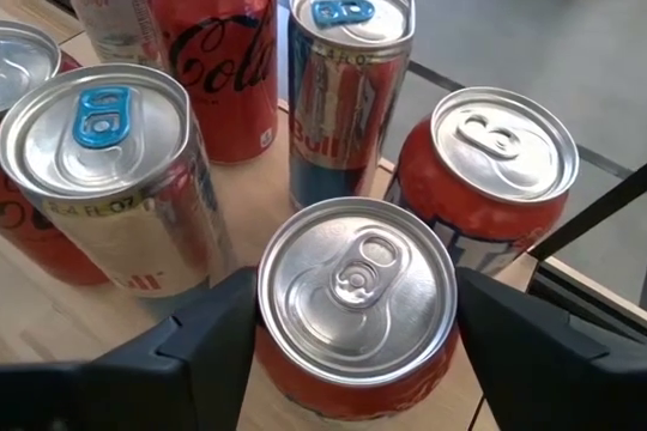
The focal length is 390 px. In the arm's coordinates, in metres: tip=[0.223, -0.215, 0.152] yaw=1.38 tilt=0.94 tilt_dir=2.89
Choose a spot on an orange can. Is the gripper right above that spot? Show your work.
Orange can: pixel (356, 298)
Where the gripper would land: (365, 283)
Error right in the image ~ -0.003 m
Error up in the image ~ -0.007 m
Image right, in the arm's axes = (cos(yaw), sin(yaw)) = (cos(1.38), sin(1.38)) = (0.190, 0.982)
Image up, in the arm's axes = (-sin(yaw), cos(yaw)) = (-0.982, 0.190)
Move = error right * image right + error up * image up = -0.003 * (0.190, 0.982) + (-0.007) * (-0.982, 0.190) = (0.006, -0.004) m
New position = tip + move = (0.223, -0.215) + (0.006, -0.004) = (0.229, -0.219) m
Length of the move = sqrt(0.006**2 + (-0.004)**2) = 0.007 m
Lined up (within 0.02 m)? 0.007 < 0.02, so yes
